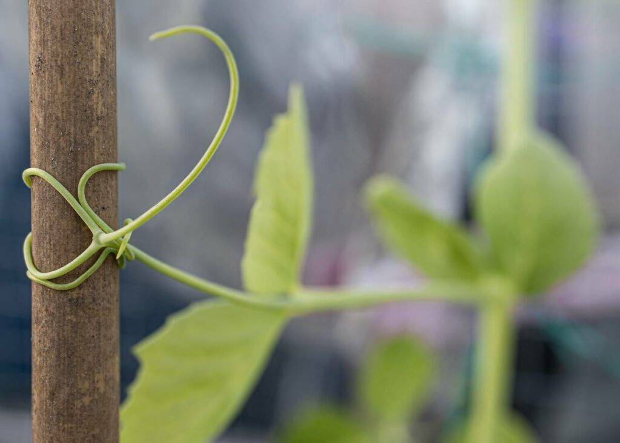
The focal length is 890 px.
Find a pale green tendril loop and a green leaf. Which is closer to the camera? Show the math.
Pale green tendril loop: at (130, 225), depth ~ 9.1 cm
Green leaf: at (280, 205), depth ~ 11.5 cm
Comparison: 9.1 < 11.5
Answer: pale green tendril loop
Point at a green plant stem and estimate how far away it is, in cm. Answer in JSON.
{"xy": [315, 294], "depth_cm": 12.8}
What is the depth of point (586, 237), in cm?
16.5
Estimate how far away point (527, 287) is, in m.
0.170
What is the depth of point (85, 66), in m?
0.092
